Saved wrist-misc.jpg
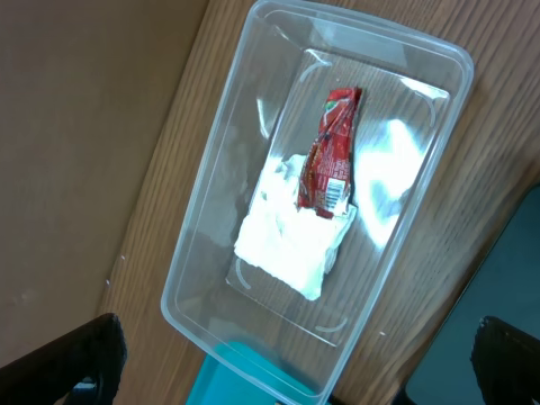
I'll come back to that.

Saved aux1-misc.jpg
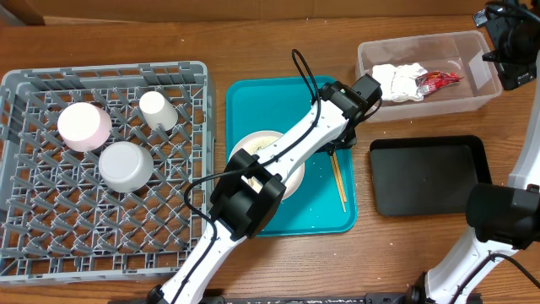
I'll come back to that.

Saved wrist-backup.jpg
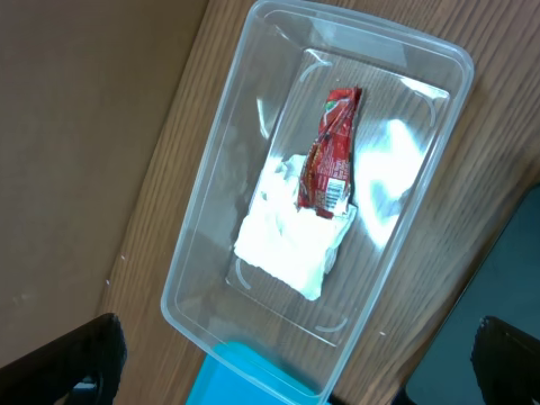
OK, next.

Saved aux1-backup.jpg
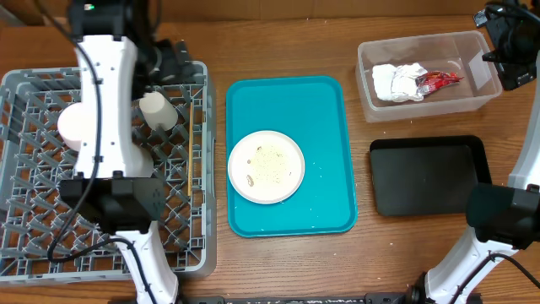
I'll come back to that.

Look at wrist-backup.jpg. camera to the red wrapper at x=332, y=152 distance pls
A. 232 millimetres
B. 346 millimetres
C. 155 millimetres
B
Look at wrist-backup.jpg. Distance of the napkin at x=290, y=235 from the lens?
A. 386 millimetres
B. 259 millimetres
A
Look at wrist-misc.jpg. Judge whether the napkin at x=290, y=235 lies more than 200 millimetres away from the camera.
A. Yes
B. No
A
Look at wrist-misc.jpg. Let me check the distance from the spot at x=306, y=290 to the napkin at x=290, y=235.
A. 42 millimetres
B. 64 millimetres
B
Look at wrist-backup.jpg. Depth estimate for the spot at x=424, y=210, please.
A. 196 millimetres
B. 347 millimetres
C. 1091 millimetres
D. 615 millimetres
B
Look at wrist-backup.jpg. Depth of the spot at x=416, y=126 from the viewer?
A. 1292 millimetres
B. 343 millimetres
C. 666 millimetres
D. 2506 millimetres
B
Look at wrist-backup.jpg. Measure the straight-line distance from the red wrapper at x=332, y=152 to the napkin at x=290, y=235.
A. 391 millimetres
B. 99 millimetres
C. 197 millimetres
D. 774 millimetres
B
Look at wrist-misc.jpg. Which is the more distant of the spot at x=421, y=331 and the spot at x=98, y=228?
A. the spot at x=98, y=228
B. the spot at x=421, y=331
A
